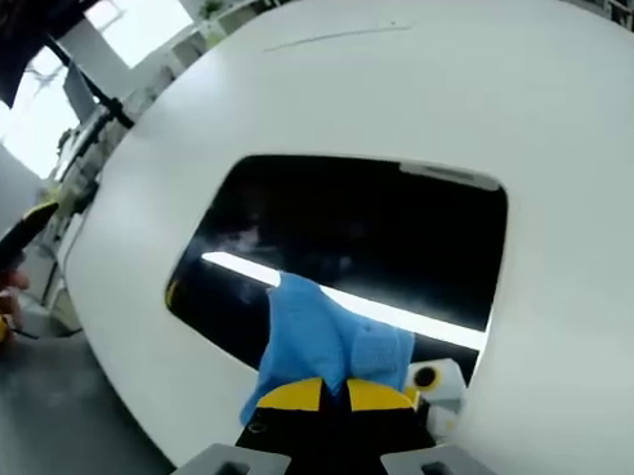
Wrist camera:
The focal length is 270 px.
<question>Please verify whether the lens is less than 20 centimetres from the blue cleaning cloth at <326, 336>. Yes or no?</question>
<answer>yes</answer>
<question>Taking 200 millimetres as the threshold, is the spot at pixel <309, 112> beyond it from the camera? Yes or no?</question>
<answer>yes</answer>
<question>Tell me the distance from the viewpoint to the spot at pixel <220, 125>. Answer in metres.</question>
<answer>It's 0.323 metres away.</answer>
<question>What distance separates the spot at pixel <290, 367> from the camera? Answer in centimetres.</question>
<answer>10.9 centimetres.</answer>
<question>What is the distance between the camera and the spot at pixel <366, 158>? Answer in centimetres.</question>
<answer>The depth is 18.7 centimetres.</answer>
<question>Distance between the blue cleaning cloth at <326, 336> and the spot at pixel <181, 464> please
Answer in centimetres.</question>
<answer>Roughly 15.8 centimetres in a straight line.</answer>
